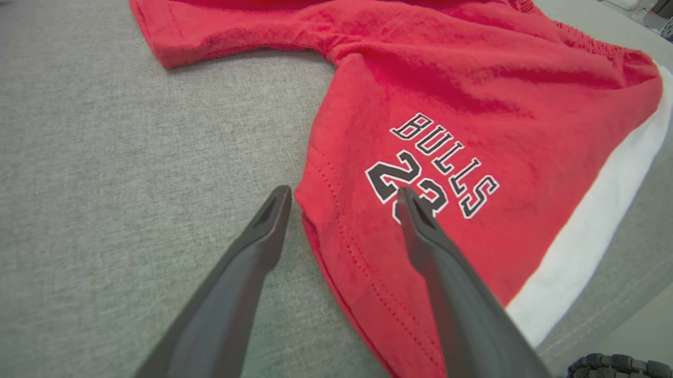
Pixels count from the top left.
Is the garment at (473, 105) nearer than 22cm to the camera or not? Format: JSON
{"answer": true}

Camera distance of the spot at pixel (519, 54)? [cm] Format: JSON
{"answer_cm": 15.8}

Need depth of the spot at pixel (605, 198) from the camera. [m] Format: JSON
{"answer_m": 0.142}

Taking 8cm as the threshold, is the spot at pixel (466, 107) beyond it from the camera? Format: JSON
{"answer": true}

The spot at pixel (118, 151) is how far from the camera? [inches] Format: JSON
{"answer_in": 4.5}

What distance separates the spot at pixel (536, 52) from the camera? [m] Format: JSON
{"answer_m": 0.162}

